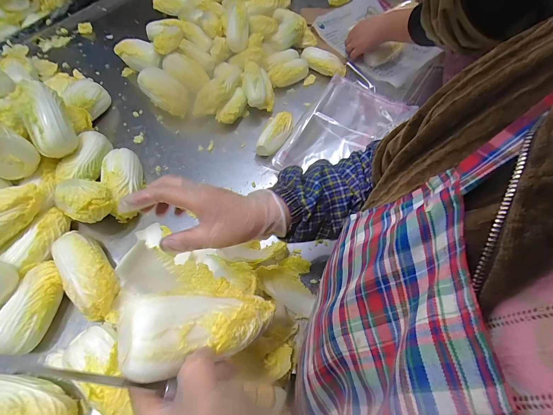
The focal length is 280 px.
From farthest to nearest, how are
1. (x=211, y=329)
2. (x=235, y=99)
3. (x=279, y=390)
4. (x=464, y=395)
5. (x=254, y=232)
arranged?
(x=235, y=99)
(x=279, y=390)
(x=254, y=232)
(x=211, y=329)
(x=464, y=395)

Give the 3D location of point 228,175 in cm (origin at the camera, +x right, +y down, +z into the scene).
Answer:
(-10.5, -7.0, 61.1)

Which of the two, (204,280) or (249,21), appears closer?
(204,280)

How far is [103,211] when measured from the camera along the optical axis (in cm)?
47.9

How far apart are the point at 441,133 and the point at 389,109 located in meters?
0.534

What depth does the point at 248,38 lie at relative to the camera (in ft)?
2.363

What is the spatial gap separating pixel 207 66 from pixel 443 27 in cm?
52.9

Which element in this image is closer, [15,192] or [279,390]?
[279,390]

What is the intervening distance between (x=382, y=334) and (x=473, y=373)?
0.193ft

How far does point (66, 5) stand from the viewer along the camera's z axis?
89.4cm

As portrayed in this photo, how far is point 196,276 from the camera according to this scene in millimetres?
322

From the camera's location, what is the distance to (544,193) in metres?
0.126

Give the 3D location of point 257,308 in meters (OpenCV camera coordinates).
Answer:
(-0.018, 0.099, 0.274)

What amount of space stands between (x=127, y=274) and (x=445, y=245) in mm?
272

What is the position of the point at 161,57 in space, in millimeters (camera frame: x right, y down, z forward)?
(-295, -383, 718)

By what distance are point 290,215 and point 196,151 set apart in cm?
40.7

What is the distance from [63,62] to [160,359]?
93.2 cm

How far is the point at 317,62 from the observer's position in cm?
76.4

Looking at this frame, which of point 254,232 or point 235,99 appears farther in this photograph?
point 235,99

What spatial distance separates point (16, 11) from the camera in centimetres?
89.0

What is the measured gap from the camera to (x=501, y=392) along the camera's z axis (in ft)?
0.386

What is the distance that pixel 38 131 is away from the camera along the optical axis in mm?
503

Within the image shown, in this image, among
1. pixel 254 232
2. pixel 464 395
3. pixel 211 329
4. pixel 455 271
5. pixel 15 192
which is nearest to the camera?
pixel 464 395
